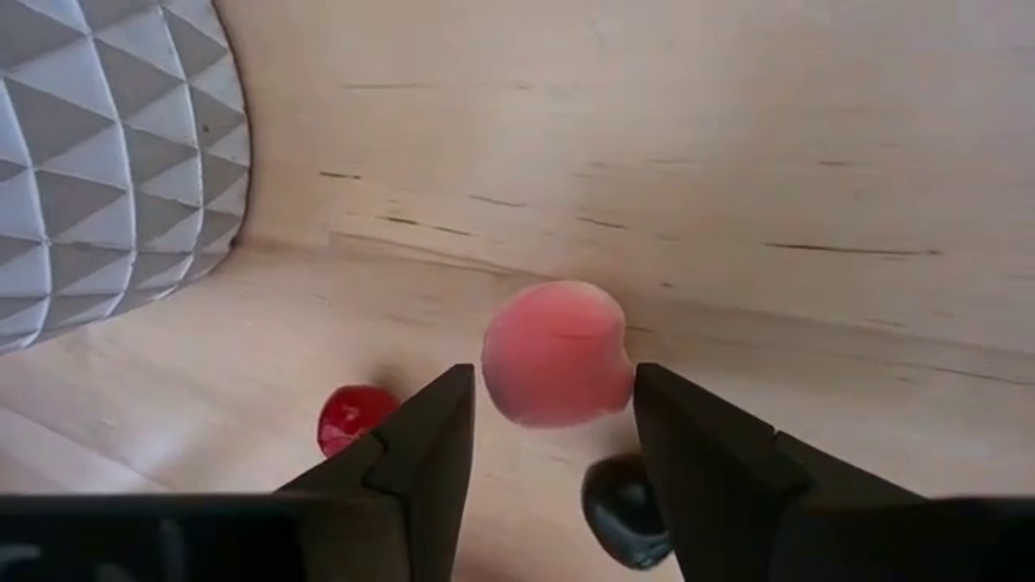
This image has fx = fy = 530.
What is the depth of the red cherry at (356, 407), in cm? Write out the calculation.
Physical size ≈ 2.2 cm
Edge pixels: (317, 435), (382, 390)
Apparent size = sqrt((382 - 317)^2 + (435 - 390)^2) = 79 px
Depth = focal length * physical size / apparent size = 530 * 2.2 / 79 = 14.8 cm
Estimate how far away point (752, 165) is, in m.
0.10
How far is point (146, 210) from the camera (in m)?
0.13
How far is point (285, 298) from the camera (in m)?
0.17
